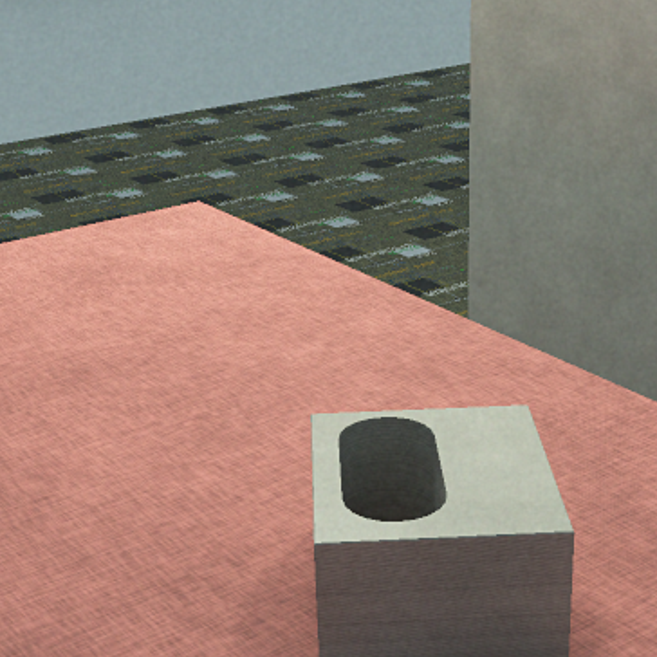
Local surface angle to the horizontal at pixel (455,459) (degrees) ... 0
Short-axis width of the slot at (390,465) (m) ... 0.041
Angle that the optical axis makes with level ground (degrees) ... 22
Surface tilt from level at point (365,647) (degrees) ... 90
